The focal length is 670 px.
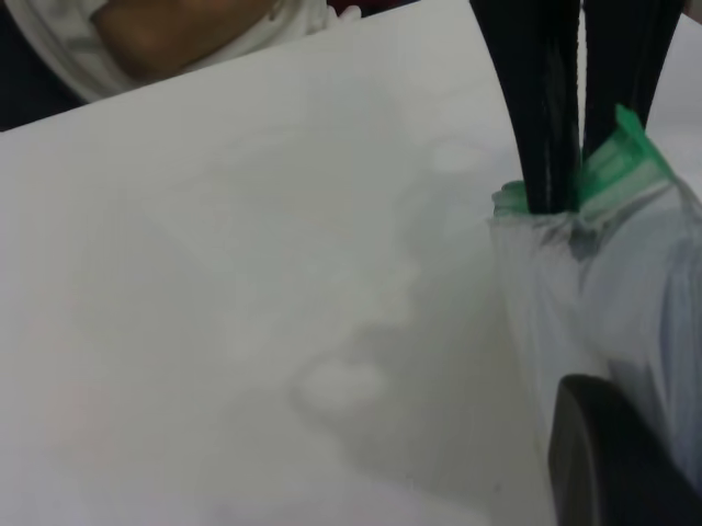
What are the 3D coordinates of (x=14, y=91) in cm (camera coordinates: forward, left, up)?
(79.8, 40.4, 21.2)

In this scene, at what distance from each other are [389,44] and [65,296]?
0.339 m

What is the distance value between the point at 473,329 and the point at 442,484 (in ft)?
0.289

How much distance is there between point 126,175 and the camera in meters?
0.500

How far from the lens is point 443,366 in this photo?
1.110 feet

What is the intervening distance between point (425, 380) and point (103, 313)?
0.198m

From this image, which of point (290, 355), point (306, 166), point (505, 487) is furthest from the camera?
point (306, 166)

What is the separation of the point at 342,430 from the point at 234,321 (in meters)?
0.099

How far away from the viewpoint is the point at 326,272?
39.7 cm

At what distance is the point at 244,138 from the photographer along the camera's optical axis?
513 mm

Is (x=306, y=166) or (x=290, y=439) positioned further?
(x=306, y=166)

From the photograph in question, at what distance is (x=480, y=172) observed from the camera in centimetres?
44.1

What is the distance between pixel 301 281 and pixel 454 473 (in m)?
0.150

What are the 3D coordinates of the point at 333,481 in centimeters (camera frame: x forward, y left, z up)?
(30.4, 1.1, -9.5)

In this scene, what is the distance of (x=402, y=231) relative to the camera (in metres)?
0.413

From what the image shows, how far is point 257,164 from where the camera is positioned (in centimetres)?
48.6

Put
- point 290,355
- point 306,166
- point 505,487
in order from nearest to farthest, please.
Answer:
point 505,487
point 290,355
point 306,166

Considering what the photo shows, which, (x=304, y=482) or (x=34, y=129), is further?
(x=34, y=129)

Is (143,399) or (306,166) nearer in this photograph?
(143,399)

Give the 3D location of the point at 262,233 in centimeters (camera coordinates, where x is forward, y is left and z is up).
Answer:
(43.1, 6.2, 2.4)

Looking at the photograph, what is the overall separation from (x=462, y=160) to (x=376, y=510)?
248 millimetres

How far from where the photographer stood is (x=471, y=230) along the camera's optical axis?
0.405m

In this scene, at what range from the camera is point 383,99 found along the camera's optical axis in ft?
1.716
